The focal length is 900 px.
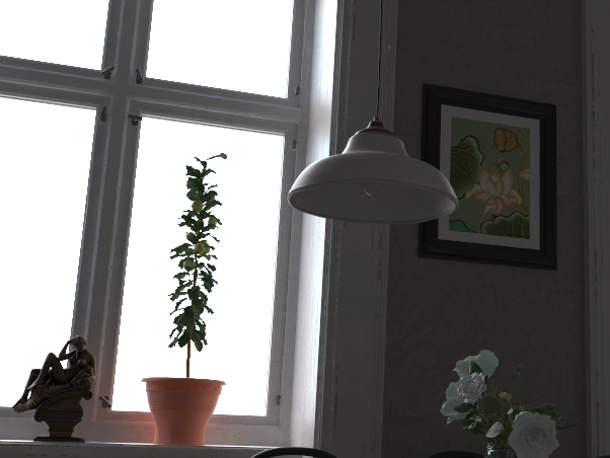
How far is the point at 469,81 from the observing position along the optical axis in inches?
124

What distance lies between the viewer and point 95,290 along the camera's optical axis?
122 inches

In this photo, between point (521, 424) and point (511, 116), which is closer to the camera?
point (521, 424)

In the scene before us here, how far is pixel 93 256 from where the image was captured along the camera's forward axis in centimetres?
312

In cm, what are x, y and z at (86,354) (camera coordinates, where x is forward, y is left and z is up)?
(294, 68, -40)

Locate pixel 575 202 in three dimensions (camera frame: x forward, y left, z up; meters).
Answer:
(3.16, -0.97, 0.10)

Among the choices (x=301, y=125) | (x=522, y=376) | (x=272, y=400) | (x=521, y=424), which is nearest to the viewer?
(x=521, y=424)

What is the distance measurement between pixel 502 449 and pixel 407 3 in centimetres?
188

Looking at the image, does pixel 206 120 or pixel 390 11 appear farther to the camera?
pixel 206 120

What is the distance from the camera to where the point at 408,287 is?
2.95 m

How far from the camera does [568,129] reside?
322cm

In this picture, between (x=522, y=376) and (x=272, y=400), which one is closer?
(x=522, y=376)

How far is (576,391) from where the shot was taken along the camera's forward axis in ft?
9.89

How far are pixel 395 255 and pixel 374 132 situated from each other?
1.06 metres

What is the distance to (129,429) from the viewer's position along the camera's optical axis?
303cm

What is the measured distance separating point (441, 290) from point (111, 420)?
45.9 inches

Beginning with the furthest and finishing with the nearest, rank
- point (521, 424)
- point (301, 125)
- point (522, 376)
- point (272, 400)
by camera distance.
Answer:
point (301, 125)
point (272, 400)
point (522, 376)
point (521, 424)

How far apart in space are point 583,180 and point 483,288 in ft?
1.91

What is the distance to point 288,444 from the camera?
3131mm

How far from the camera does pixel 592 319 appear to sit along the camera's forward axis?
9.99ft

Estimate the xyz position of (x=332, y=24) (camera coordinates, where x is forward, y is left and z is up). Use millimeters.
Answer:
(3134, -98, 711)

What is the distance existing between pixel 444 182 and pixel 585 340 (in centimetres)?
145

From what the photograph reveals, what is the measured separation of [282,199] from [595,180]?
1147 mm
